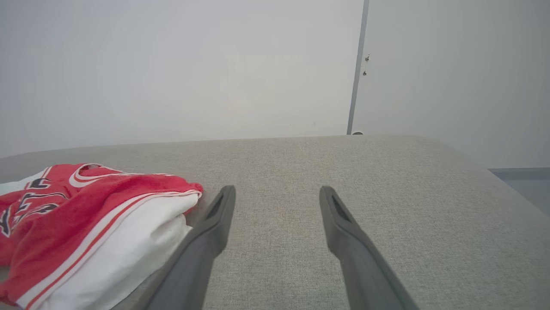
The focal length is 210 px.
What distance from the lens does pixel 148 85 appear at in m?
0.559

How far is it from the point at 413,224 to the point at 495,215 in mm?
115

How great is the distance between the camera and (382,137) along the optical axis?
42.4 centimetres

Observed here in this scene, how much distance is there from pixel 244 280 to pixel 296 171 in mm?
170

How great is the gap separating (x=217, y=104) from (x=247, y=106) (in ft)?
0.274

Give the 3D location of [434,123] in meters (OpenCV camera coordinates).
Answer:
(0.502, -0.098, 0.658)

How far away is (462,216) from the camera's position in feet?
0.800

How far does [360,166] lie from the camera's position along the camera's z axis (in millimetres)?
331

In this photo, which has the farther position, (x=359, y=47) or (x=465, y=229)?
(x=359, y=47)

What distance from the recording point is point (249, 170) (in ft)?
1.069

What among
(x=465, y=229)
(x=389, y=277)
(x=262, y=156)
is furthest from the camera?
(x=262, y=156)

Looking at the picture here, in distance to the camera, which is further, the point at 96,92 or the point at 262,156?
the point at 96,92

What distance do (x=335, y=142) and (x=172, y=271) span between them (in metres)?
0.379

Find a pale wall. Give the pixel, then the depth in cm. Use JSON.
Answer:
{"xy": [172, 64], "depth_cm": 53.7}

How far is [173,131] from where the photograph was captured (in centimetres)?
62.6

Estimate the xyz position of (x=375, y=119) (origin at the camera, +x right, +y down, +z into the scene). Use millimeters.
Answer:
(307, -109, 644)

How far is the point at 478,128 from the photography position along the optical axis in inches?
26.33

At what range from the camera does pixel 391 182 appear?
0.297 metres
